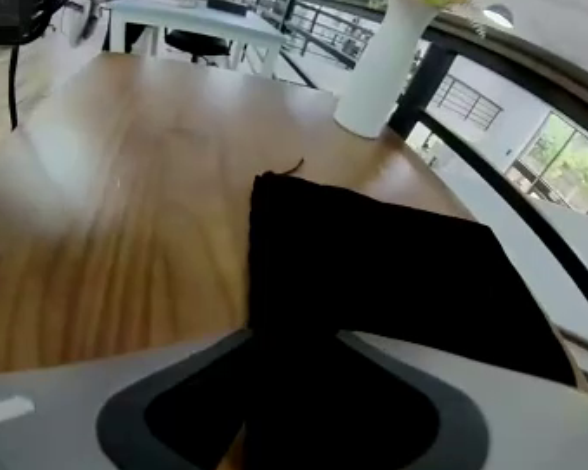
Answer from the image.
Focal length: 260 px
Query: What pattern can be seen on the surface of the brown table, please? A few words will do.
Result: Streaky wood grain
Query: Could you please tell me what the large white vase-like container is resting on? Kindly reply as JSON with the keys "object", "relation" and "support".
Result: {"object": "white vase-like container", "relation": "on", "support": "wooden table"}
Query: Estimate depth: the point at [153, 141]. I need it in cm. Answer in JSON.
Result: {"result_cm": 24.7}
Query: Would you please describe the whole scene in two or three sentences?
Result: A wooden table fills much of the view, with a flat black fabric item lying on it and a tall white container standing near its far edge. Dark gripper parts are visible at the bottom of the picture. Beyond the table there is a bright indoor space with a white table, a dark chair, railings and windows.
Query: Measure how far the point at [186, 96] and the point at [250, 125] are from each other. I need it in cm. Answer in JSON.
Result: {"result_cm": 11.3}
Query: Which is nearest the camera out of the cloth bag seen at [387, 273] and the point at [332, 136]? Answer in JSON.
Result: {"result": "cloth bag seen at [387, 273]"}
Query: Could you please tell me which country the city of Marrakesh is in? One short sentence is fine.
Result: Marrakesh is in Morocco.
